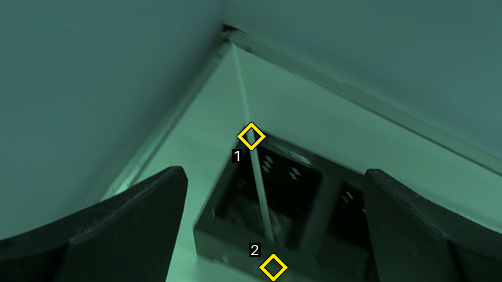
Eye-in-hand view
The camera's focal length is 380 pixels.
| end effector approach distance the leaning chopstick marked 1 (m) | 0.131 |
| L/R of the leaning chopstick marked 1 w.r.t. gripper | left |
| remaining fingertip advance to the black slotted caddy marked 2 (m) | 0.030 |
